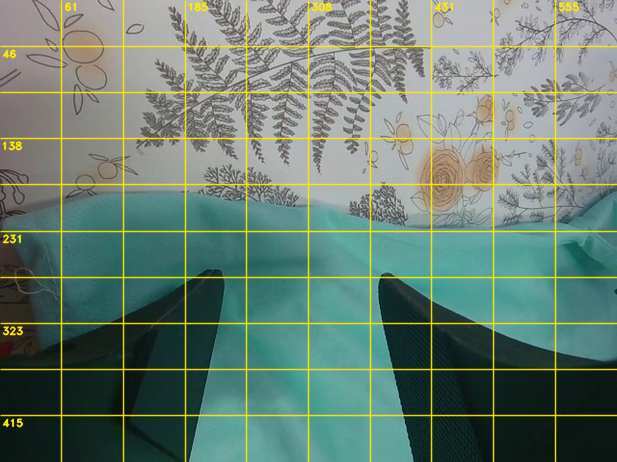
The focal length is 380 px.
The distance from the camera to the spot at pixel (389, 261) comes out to 20.6 cm.
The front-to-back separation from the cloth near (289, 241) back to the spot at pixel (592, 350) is 19.0 cm.
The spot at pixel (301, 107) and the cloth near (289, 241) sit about 6.3 cm from each other.
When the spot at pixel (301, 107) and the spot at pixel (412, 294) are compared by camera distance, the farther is the spot at pixel (301, 107).
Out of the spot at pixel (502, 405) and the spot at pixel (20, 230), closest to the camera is the spot at pixel (502, 405).
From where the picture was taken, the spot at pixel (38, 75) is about 12.7 cm away.
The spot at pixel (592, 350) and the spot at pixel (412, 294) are 36.0 cm apart.
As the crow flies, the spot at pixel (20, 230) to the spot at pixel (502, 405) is 14.5 cm.
